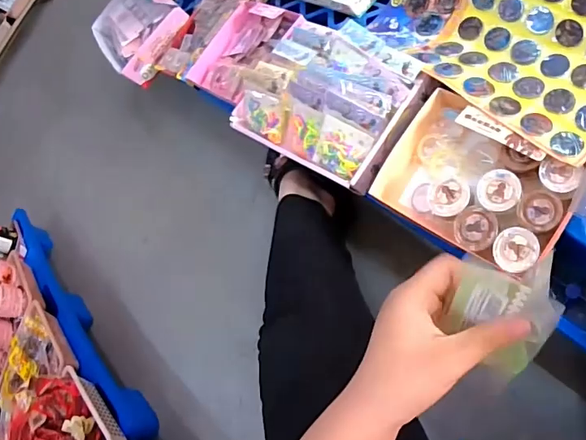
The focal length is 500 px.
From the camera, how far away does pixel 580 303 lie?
0.687 metres

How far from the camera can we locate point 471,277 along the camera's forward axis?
0.281 meters

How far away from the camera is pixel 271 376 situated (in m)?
0.616

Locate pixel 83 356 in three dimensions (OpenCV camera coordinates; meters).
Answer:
(-0.524, 0.296, 1.109)

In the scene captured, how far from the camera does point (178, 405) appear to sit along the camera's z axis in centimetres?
107.0

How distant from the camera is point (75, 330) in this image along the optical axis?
1.174 meters

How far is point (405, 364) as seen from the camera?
0.282 meters

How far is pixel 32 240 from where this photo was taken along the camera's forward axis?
4.604ft

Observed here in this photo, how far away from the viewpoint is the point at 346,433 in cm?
28.8

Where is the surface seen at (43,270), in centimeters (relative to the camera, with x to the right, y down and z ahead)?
(-72.9, 10.5, 131.0)

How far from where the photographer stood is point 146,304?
1.216 metres
